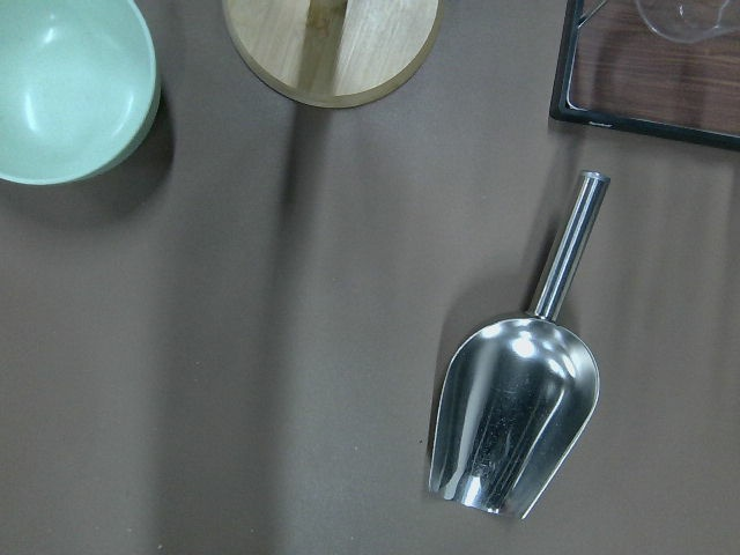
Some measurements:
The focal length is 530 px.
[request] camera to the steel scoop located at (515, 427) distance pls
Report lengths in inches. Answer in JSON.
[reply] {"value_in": 14.2}
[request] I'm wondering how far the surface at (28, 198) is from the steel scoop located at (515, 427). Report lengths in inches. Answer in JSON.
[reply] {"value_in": 14.4}
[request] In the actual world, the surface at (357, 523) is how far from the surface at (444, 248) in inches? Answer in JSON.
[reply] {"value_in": 8.1}
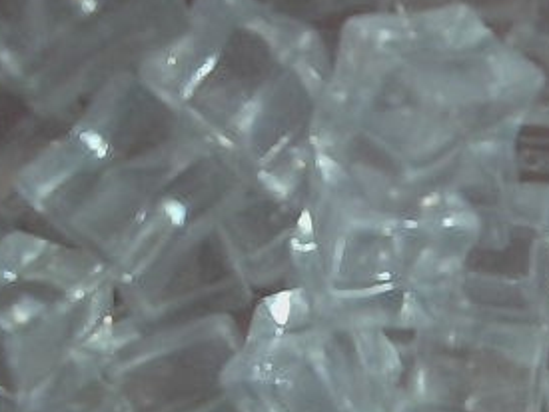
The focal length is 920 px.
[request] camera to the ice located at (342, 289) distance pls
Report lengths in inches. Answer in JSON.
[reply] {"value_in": 5.6}
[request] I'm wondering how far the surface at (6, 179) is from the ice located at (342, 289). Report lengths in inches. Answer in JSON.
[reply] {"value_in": 2.1}
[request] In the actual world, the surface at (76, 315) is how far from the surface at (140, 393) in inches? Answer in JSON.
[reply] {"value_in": 0.7}
